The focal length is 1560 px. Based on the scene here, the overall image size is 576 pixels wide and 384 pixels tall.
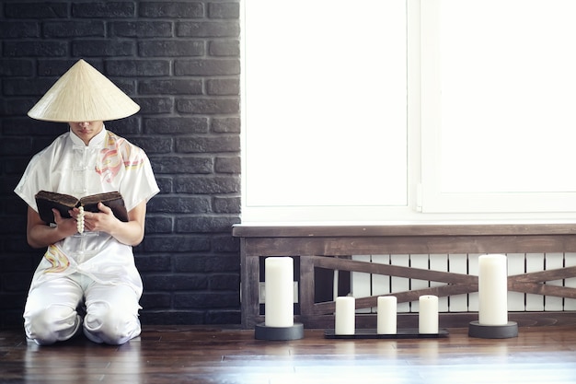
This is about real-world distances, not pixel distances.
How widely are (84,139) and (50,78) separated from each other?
2.10 ft

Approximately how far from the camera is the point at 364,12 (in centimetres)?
707

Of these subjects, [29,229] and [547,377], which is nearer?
[547,377]

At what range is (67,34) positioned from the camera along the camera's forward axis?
6.86 metres

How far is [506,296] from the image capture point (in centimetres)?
639

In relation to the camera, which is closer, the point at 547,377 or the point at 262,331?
the point at 547,377

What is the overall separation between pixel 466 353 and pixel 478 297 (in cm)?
114

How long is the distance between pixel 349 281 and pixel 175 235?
800mm

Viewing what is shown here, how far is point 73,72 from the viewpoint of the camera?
248 inches

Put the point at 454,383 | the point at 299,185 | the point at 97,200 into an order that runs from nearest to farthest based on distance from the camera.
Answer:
the point at 454,383, the point at 97,200, the point at 299,185

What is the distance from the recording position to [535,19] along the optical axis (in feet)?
23.2

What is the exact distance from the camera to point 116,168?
20.9 ft

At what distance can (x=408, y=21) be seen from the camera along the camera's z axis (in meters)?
7.05

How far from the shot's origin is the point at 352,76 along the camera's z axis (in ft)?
23.2

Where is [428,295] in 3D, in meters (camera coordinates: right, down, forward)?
(0.60, 0.44, 6.70)

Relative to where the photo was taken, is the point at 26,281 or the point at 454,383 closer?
the point at 454,383

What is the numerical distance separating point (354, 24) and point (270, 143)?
0.66m

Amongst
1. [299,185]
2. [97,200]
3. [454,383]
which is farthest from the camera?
[299,185]

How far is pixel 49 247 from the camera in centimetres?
637

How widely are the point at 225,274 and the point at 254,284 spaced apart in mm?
276

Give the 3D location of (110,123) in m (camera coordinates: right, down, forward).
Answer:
(-0.78, -0.30, 6.88)

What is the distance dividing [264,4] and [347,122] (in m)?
0.66

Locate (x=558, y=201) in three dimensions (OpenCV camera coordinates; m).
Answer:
(1.23, 0.04, 7.07)
